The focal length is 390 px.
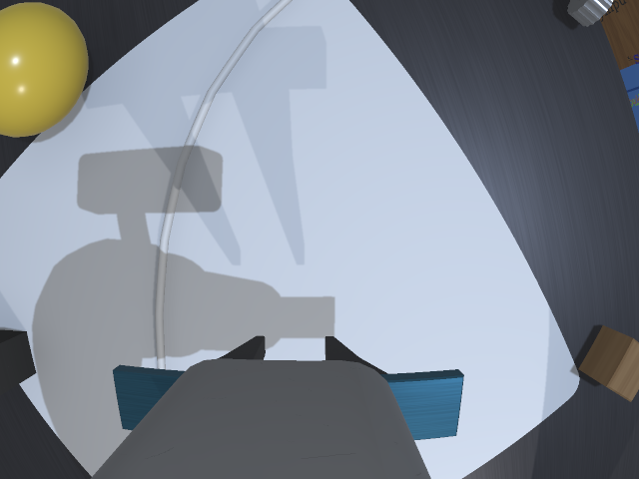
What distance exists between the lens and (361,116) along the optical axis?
7.56 inches

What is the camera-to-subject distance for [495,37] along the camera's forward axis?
0.190 metres

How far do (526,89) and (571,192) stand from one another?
0.218 ft

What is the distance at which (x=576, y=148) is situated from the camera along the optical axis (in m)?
0.196

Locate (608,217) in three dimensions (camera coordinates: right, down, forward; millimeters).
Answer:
(183, -14, 200)

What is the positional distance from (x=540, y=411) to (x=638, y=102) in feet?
1.542

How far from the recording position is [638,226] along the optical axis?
20.1cm

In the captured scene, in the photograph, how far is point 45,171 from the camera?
0.627 ft

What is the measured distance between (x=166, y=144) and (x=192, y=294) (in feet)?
0.267

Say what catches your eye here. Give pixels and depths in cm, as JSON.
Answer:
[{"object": "block", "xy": [618, 362], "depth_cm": 17.6}, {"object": "ball", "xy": [24, 69], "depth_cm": 12.7}]

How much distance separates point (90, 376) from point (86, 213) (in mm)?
101

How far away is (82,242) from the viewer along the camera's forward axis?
0.639 ft

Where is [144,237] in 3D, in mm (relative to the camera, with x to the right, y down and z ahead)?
(-94, -1, 195)

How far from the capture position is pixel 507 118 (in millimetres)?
194

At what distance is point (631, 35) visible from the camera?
0.356 metres
